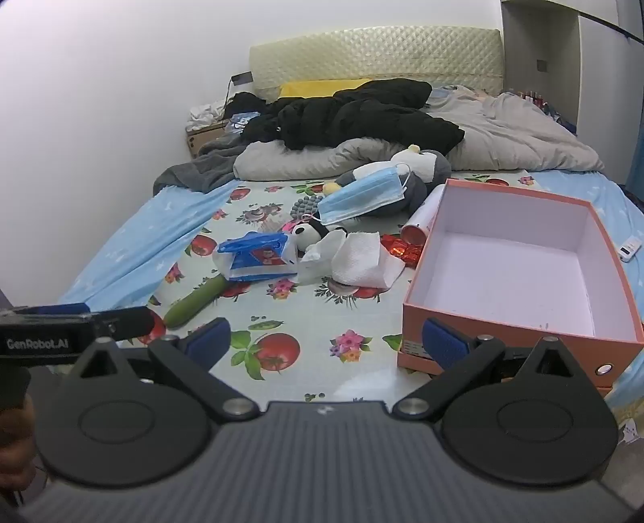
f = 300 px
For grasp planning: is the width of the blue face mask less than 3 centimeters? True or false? False.
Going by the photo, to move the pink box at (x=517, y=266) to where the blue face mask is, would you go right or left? Left.
